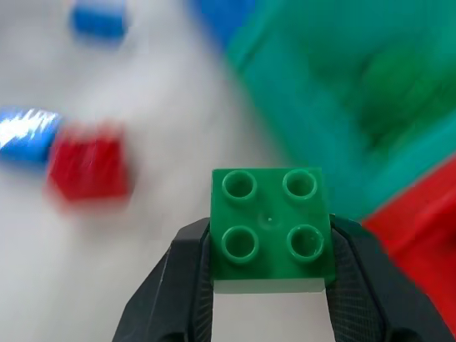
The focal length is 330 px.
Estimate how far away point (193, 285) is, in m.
0.065
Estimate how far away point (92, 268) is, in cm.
14.9
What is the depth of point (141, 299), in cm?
6.4
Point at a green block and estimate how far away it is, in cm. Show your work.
Location: (270, 230)
Edges: (209, 225), (329, 225)
Apparent span = 329 − 209 = 120 px
Real span ≈ 3.2 cm
Distance from the camera = focal length × real span / apparent span = 330 × 3.2 / 120 = 8.8 cm
